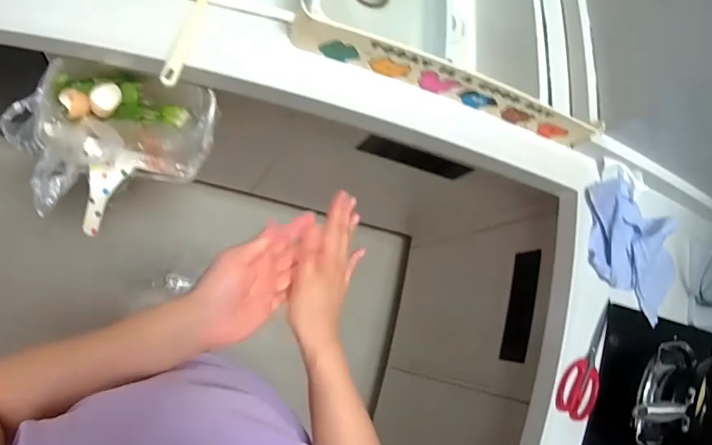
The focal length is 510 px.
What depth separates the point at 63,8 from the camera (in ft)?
1.802

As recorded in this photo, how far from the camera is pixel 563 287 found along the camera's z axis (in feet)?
2.493

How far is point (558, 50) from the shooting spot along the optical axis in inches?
32.45

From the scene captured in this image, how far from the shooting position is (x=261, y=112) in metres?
1.208

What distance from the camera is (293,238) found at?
18.34 inches

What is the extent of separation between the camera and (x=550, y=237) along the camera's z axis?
0.856 metres

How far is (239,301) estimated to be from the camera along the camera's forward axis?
40.1 centimetres

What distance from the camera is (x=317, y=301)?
1.554ft

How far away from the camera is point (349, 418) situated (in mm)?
455
